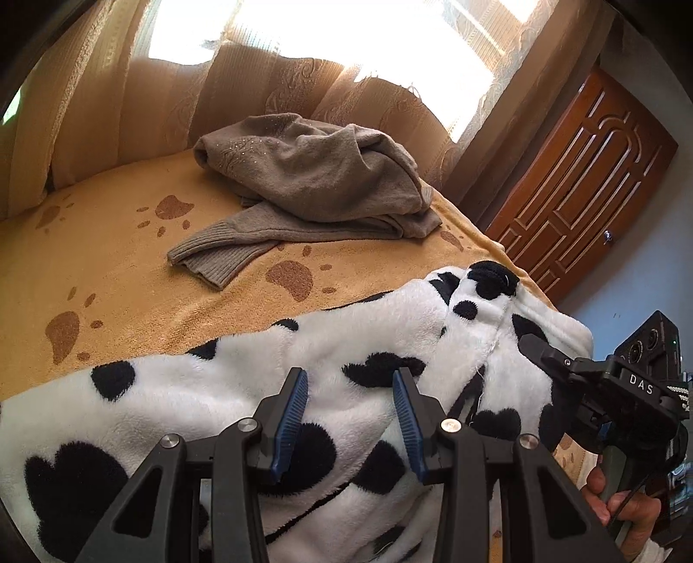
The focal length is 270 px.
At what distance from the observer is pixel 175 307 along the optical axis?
0.511ft

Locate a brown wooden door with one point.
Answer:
[585, 181]

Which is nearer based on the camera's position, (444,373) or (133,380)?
(133,380)

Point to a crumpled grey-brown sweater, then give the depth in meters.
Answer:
(312, 177), 0.231 meters

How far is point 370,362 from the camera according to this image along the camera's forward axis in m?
0.129

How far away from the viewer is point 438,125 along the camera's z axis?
468 millimetres

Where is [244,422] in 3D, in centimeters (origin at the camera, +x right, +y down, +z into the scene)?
(-3.4, 3.8, 7.6)

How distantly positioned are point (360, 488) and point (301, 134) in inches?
12.72

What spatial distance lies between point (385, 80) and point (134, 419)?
1.873ft

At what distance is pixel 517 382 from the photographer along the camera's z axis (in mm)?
122

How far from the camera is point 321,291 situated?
0.694ft

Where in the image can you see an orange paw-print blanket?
(108, 268)

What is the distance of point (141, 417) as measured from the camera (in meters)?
0.070

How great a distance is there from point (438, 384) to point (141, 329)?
0.183 metres

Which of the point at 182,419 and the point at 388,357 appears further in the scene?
the point at 388,357

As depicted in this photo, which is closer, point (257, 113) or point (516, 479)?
point (516, 479)

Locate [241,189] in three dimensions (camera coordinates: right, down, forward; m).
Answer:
(-0.114, -0.121, 0.246)

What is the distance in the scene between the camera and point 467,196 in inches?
31.97

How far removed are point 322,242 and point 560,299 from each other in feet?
7.179

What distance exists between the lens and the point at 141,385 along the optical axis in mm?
82
